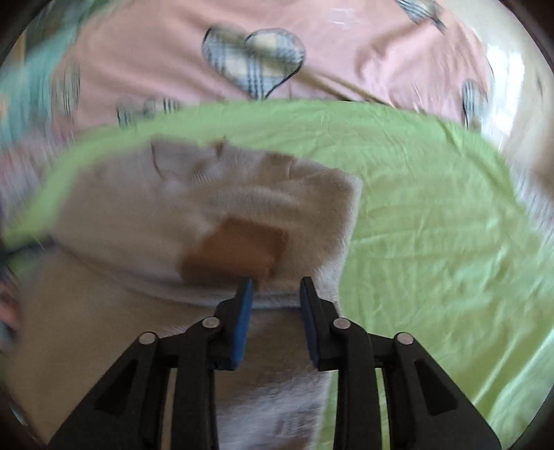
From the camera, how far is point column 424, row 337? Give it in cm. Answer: Roughly 12.1 cm
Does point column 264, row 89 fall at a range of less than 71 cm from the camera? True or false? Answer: True
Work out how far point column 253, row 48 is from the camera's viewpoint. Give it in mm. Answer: Roughly 302 mm
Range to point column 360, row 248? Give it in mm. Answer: Roughly 185 mm
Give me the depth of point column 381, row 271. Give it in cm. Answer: Roughly 16.7 cm
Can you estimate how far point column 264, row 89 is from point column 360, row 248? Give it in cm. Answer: Roughly 37.9 cm
